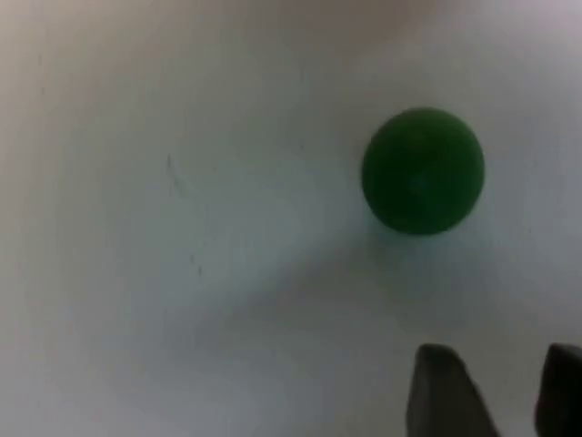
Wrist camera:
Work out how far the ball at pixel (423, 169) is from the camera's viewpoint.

194 millimetres

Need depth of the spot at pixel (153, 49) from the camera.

225 millimetres

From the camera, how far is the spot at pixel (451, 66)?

232 millimetres

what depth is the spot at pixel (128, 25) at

226 millimetres

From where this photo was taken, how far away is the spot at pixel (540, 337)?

217 millimetres

